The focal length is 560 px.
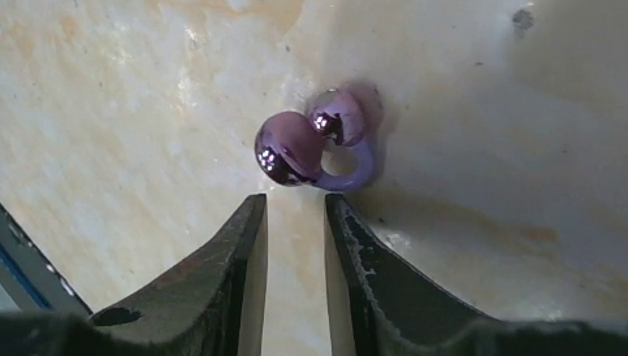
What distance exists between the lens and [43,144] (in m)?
0.28

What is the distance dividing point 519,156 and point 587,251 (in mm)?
23

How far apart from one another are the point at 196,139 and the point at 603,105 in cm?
12.4

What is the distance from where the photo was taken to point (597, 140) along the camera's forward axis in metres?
0.10

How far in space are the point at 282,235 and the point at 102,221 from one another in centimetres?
13.3

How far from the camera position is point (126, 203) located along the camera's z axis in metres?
0.24

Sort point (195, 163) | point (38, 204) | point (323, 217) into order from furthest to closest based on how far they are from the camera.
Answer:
point (38, 204) > point (195, 163) > point (323, 217)

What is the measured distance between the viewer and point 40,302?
0.42m

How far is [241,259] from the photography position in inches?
3.96

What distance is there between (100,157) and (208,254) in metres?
0.16

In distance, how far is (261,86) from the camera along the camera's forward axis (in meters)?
0.15

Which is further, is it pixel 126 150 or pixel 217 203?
pixel 126 150

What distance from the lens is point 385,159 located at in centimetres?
13.3

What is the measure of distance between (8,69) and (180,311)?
0.776 ft

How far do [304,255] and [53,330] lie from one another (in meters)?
0.14

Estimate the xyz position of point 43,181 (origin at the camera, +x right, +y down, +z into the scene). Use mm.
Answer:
(-146, 1, 303)

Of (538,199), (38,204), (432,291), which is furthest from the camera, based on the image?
(38,204)

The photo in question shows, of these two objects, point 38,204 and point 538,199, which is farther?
point 38,204

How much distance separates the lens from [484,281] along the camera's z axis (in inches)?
5.18

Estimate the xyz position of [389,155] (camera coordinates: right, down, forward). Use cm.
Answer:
(1.8, -0.6, 13.2)

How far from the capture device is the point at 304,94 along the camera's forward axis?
0.459 ft

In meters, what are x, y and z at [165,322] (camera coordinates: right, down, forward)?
(-0.018, 0.018, 0.071)
